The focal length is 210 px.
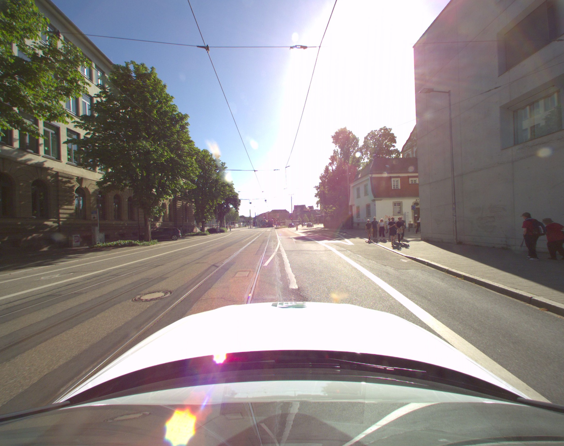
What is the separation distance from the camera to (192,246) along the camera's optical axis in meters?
16.3

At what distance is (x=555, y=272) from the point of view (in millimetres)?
5437

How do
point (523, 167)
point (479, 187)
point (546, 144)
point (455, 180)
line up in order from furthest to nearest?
point (455, 180) → point (479, 187) → point (523, 167) → point (546, 144)

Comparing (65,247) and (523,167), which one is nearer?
(523,167)

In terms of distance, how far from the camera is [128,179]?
21.2 m

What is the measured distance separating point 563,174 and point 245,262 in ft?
39.0

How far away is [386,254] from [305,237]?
39.2ft

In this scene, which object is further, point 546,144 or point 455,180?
point 455,180

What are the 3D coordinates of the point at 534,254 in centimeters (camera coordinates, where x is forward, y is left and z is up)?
(709, -835, -110)

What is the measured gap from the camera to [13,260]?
12.3 metres

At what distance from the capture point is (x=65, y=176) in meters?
17.8

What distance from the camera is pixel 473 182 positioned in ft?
35.7

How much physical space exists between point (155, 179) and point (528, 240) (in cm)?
2632

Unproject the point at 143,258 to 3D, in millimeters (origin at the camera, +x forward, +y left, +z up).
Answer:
(11185, 7565, -1910)

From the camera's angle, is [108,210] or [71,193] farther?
[108,210]

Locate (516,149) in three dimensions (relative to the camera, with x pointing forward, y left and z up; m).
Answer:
(8.94, -9.75, 3.03)

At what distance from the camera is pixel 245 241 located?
767 inches

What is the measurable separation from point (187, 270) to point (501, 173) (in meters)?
13.9

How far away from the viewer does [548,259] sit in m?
6.85

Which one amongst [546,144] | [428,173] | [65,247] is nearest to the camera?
[546,144]

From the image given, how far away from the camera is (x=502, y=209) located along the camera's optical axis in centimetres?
954

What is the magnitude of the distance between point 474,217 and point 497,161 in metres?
2.80

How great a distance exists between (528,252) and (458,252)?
207 centimetres
